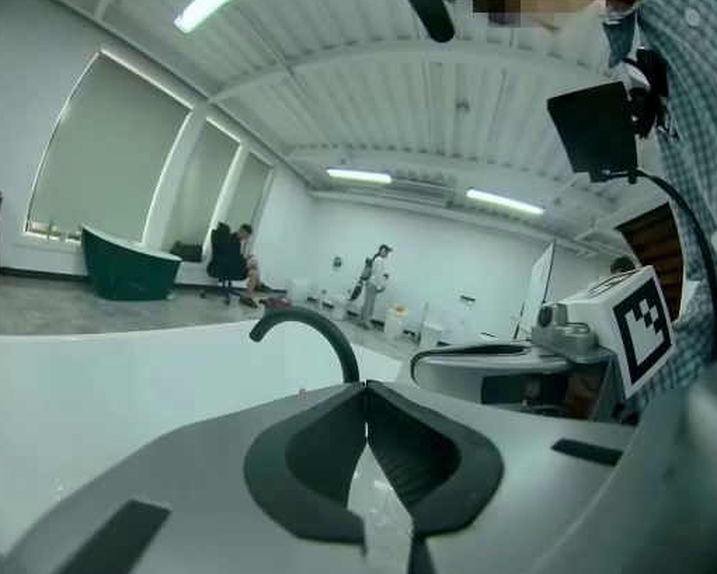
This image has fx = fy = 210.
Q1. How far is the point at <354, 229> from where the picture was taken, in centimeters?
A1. 472.5 cm

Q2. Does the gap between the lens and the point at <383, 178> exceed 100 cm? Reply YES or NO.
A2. YES

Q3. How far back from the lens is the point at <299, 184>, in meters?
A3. 4.514 m

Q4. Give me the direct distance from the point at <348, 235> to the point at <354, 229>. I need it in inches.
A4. 7.2 in

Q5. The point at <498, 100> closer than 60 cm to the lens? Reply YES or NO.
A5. NO

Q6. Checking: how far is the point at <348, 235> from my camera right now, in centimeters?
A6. 477.6 cm

